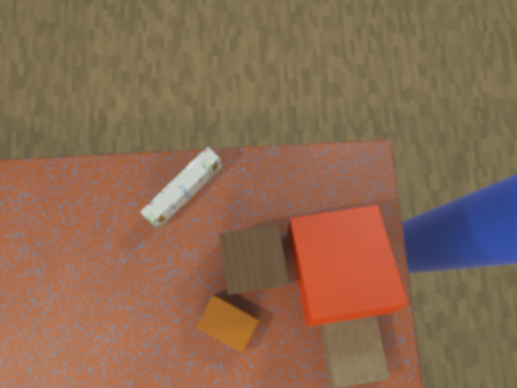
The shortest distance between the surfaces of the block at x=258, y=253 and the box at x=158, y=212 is 4.8 cm.
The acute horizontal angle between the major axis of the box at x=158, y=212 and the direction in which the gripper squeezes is 44 deg.
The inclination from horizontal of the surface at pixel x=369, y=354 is 0 deg.
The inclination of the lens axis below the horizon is 77 deg.
